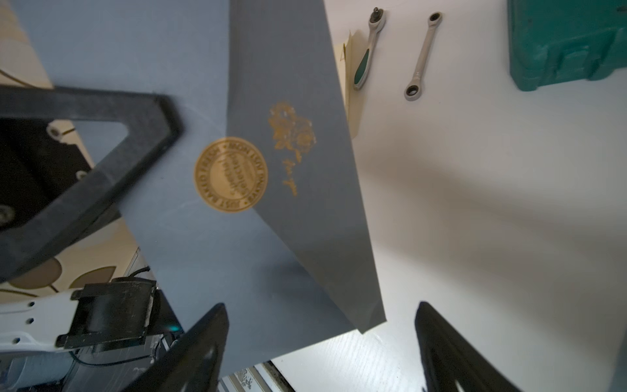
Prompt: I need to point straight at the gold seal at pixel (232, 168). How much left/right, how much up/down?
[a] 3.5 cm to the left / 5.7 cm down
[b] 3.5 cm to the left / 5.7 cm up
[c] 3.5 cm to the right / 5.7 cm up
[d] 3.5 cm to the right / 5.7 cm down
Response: [b] 3.5 cm to the left / 5.7 cm up

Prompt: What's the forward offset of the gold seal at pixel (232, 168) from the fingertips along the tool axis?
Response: 2.0 cm

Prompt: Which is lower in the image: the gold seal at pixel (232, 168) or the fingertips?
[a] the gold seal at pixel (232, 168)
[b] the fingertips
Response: [b] the fingertips

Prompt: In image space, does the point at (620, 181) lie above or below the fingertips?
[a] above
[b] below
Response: [a] above

